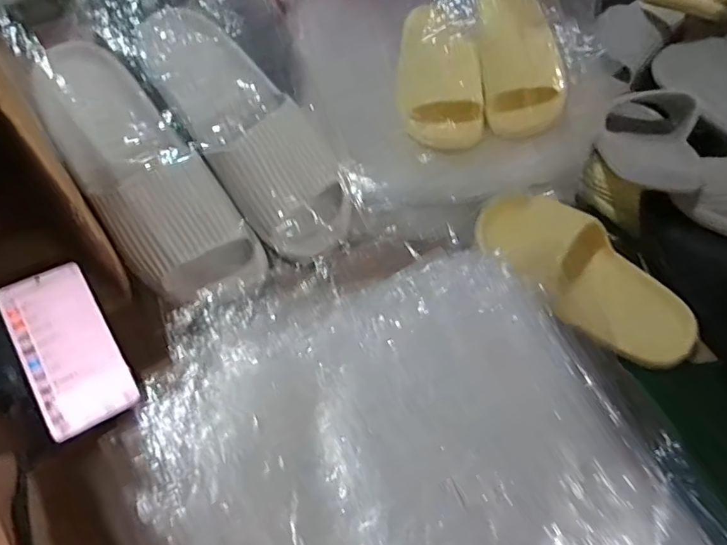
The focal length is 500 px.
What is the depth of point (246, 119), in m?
0.47
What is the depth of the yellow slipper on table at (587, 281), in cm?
50.0
